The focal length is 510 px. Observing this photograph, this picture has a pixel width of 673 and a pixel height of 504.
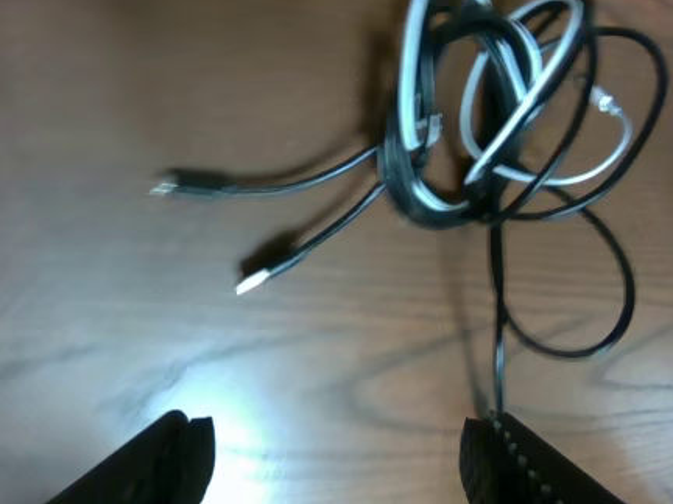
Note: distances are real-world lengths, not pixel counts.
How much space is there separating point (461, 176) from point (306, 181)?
0.09 metres

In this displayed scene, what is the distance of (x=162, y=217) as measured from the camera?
233 mm

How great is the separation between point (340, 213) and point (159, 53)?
11.1 centimetres

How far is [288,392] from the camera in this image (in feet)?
0.90

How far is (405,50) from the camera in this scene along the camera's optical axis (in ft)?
0.72

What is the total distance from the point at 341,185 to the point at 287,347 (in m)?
0.09

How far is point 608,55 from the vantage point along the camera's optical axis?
29.8cm

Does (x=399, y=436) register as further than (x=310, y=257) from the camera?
Yes

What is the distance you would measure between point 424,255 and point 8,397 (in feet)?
0.71

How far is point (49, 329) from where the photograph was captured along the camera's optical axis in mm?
227

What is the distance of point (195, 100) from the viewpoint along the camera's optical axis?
227 mm

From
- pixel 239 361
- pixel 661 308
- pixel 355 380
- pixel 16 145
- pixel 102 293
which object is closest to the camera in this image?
pixel 16 145

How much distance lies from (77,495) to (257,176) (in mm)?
193

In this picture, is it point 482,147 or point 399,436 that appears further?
point 399,436

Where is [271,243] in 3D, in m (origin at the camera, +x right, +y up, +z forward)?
(-0.032, 0.004, 0.254)

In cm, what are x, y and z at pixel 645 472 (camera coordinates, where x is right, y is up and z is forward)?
(24.9, -17.7, 39.8)

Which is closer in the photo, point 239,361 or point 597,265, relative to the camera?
point 239,361

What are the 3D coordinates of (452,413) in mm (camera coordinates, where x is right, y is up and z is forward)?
(73, -102, 317)

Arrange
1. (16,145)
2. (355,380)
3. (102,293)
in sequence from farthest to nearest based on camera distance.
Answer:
(355,380)
(102,293)
(16,145)

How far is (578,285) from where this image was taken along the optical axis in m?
0.33

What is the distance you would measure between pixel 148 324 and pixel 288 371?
77 mm

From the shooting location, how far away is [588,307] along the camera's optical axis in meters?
0.34

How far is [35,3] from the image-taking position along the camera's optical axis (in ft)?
0.66
